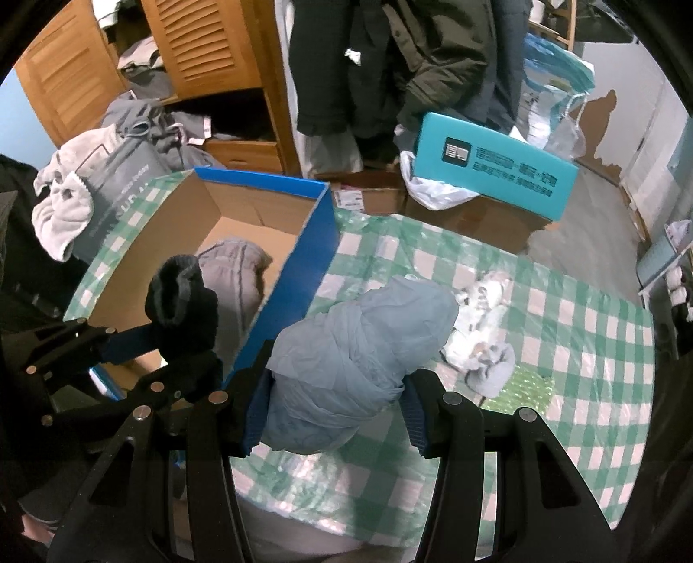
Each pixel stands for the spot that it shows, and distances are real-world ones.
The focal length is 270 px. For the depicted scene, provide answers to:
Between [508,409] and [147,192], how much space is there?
0.78m

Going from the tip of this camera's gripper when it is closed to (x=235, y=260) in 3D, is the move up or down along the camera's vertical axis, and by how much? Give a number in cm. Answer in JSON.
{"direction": "up", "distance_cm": 6.1}

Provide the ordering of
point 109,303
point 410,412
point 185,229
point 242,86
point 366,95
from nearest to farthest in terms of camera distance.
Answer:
1. point 410,412
2. point 109,303
3. point 185,229
4. point 366,95
5. point 242,86

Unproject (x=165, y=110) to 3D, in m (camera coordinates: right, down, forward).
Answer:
(-0.686, -0.688, 0.752)

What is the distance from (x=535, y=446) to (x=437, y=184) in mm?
510

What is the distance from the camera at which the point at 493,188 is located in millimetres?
441

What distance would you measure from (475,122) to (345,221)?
0.35 m

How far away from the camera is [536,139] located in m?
0.37

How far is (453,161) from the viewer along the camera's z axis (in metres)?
0.44

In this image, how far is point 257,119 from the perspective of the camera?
93.5 cm

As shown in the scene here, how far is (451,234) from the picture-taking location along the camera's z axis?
34.1 cm

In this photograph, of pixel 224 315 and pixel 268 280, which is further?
pixel 268 280

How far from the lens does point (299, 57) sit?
1.366ft

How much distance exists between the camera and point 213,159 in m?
0.88

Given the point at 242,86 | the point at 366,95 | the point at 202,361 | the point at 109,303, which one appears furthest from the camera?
the point at 242,86

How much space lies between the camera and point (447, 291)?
9.4 centimetres

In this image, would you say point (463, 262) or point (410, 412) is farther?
point (463, 262)

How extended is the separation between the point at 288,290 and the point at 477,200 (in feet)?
1.47

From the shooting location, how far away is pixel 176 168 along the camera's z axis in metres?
0.75

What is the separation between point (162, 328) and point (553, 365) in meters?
0.42

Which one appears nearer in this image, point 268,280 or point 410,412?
point 410,412

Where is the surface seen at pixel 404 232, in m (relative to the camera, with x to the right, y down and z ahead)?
(0.094, -0.064, 0.351)

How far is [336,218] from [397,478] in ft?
1.14

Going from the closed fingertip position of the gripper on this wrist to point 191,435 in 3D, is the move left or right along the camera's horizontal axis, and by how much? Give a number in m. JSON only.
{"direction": "left", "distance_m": 0.041}

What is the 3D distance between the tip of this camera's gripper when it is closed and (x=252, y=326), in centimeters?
9.7

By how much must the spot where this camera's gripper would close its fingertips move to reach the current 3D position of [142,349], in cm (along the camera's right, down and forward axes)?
(-12.1, 0.7, 0.1)

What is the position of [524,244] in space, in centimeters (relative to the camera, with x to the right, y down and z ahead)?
(49.9, -9.3, 57.3)
